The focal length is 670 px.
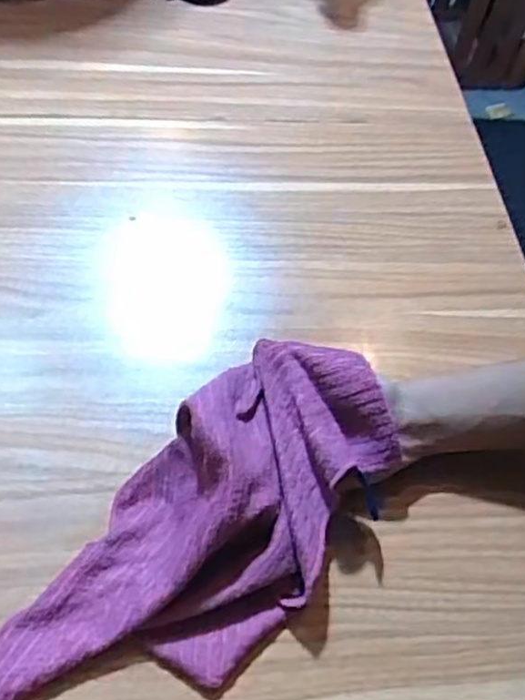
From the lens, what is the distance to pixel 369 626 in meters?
0.466

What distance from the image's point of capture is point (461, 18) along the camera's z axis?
2.156 m

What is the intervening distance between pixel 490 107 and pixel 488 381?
2217mm

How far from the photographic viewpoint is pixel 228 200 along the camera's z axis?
64.4cm

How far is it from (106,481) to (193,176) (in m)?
0.315

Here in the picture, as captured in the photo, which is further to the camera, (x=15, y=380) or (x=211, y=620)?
(x=15, y=380)

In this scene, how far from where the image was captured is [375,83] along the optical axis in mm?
766

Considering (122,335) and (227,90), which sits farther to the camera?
(227,90)

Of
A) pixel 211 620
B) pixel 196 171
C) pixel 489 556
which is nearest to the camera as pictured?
pixel 211 620

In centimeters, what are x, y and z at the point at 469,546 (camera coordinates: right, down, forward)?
(15.0, 14.0, 49.7)

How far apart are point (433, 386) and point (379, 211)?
22.7cm

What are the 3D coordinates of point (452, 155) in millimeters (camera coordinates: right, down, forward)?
(208, -213, 705)

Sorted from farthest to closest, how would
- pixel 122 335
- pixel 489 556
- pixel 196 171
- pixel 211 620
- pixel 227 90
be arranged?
pixel 227 90 > pixel 196 171 > pixel 122 335 > pixel 489 556 > pixel 211 620

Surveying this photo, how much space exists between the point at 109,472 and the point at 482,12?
2.259m

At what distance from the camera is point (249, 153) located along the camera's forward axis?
0.680 meters

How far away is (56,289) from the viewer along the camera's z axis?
1.899 ft

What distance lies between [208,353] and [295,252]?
137mm

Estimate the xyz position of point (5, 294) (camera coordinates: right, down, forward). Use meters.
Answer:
(-0.221, -0.049, 0.571)

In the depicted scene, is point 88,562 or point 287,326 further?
point 287,326

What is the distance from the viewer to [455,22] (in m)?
2.187

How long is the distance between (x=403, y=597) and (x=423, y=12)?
2.382ft

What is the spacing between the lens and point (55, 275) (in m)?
0.586

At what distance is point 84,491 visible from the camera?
0.496 metres
